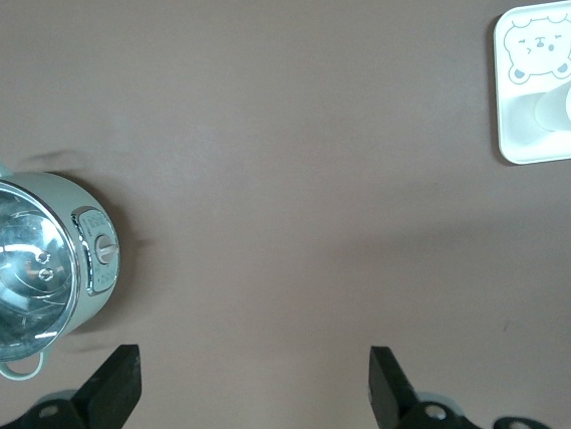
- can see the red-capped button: no
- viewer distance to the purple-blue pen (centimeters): no purple-blue pen visible
- camera range to the tray (centimeters): 58.1
- the spot at x=13, y=292 depth estimate (centimeters): 52.9
- lens-to-spot at x=47, y=303 distance (centimeters): 53.1
